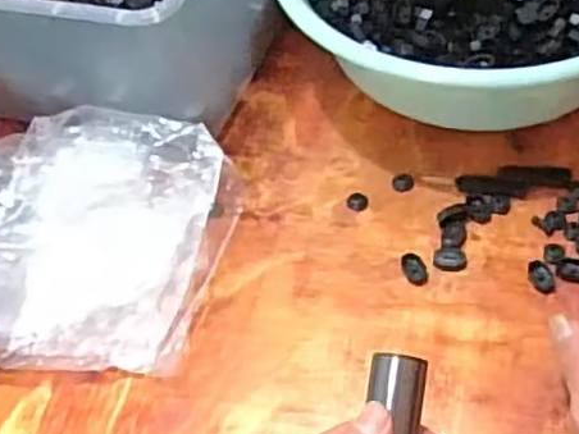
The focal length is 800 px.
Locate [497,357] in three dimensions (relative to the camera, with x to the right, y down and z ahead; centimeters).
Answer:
(12.7, 8.6, 47.6)

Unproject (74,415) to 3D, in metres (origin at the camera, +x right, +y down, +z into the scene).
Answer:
(-0.129, 0.122, 0.516)

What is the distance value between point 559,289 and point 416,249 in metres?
0.097

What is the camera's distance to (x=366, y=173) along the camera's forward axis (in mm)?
581

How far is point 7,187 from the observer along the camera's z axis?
0.563 m

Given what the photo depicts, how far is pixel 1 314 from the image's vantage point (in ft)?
1.727

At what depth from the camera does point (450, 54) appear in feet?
1.808

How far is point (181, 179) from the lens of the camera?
547 millimetres

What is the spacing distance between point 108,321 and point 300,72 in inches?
10.32

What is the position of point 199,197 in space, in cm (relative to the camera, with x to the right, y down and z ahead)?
(-5.7, -1.2, 53.5)

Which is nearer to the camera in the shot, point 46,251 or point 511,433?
point 511,433

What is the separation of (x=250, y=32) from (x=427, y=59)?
157 millimetres

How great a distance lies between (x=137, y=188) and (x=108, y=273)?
0.060m

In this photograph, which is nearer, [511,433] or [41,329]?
[511,433]

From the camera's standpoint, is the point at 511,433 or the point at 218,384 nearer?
the point at 511,433

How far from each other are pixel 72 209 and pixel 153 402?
141 mm

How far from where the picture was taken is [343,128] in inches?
24.16

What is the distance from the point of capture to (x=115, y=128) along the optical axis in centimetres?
57.3

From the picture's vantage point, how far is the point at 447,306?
0.502 m

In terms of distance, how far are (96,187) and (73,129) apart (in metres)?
0.045

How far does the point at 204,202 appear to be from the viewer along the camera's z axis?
53.2 cm
